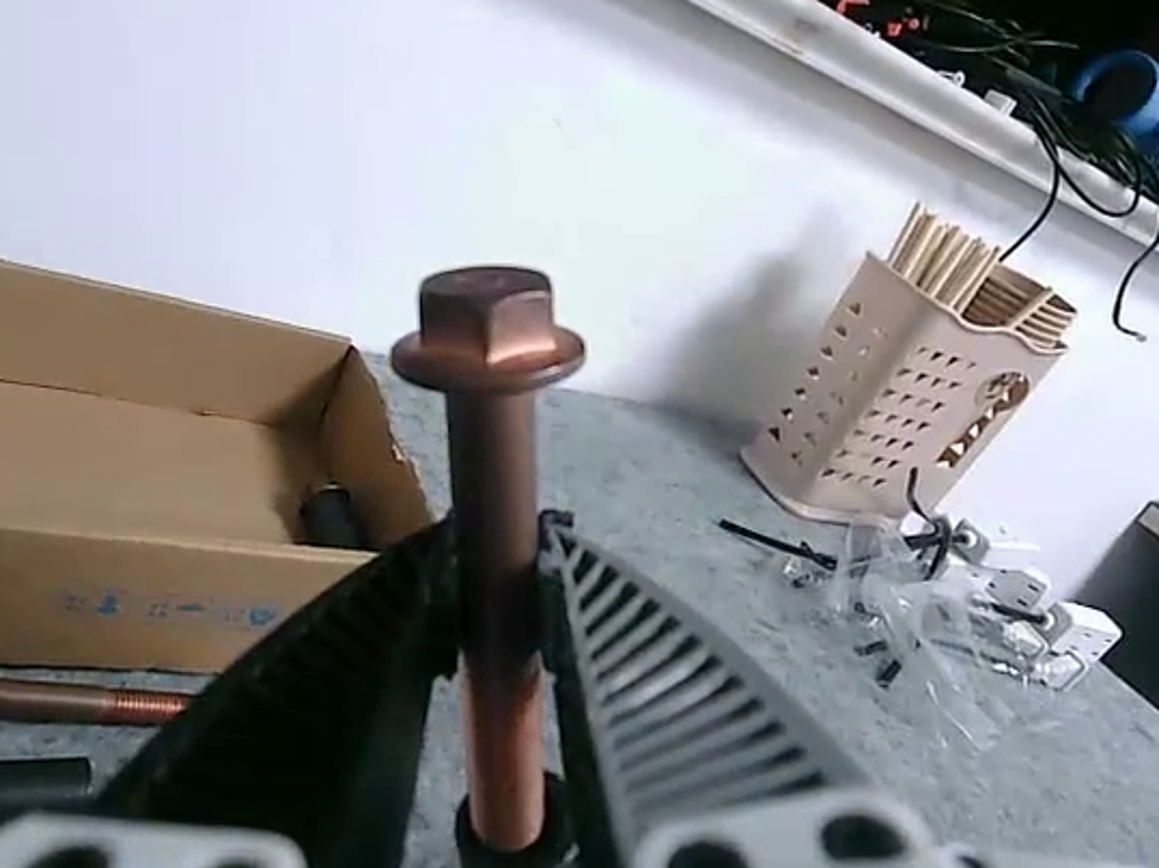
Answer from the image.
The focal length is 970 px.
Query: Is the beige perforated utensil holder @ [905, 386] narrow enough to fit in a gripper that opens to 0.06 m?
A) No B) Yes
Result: A
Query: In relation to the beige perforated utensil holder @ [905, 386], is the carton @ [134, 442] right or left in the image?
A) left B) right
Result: A
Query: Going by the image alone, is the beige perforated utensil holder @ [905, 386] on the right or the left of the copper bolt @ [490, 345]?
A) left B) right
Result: B
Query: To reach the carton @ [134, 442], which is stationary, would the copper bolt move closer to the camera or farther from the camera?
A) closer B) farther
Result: B
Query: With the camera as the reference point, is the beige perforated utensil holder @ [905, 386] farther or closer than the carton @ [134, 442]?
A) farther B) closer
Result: A
